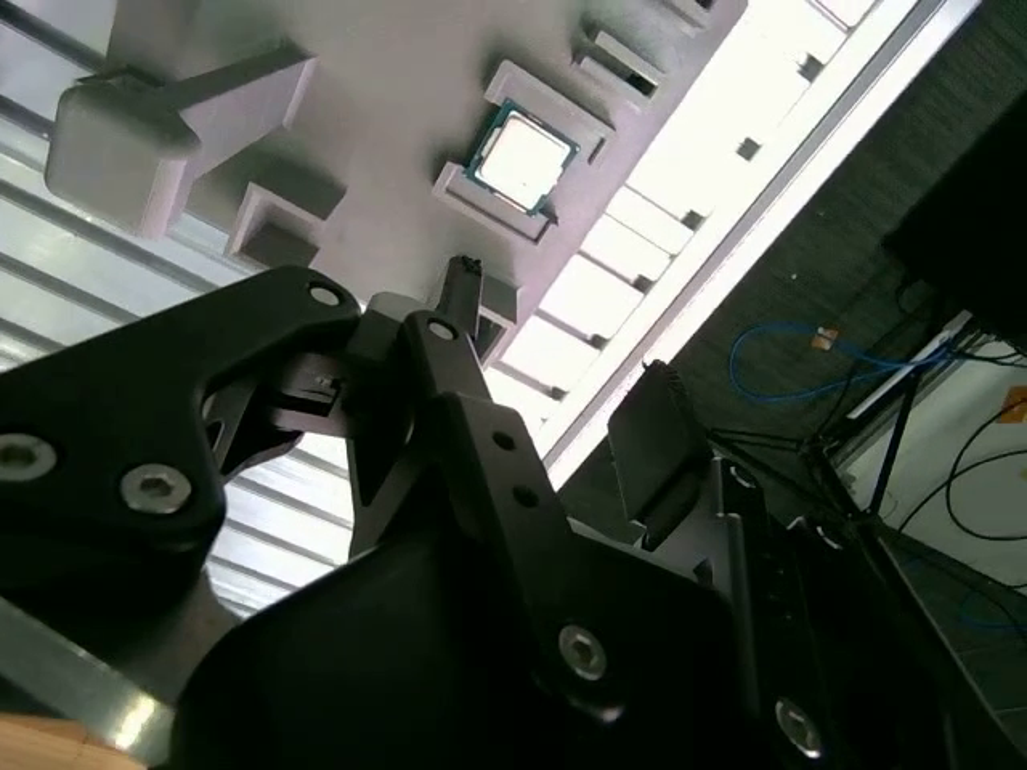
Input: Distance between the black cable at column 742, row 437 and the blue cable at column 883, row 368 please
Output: 32 centimeters.
